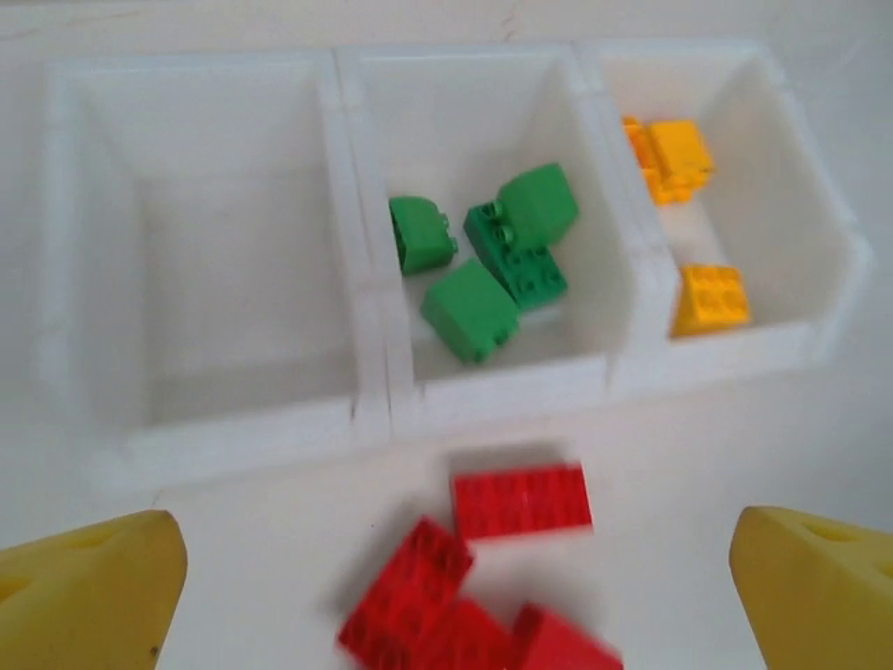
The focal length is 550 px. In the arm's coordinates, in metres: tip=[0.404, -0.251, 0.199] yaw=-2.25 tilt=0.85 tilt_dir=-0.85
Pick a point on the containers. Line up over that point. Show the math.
Containers: at (378, 408)
Where the gripper would land: (386, 552)
Error right in the image ≈ -0.009 m
Error up in the image ≈ 0.059 m
Image right, in the arm's axes = (cos(yaw), sin(yaw)) = (cos(-2.25), sin(-2.25)) = (-0.628, -0.778)
Image up, in the arm's axes = (-sin(yaw), cos(yaw)) = (0.778, -0.628)
Move = error right · image right + error up · image up = -0.009 · (-0.628, -0.778) + 0.059 · (0.778, -0.628) = (0.052, -0.030) m
Target = tip + move = (0.404, -0.251) + (0.052, -0.030) = (0.456, -0.281) m
Length of the move = √(0.052² + (-0.030)²) = 0.060 m
Lined up to begin with (within 0.02 m)? 0.060 ≥ 0.02, so no
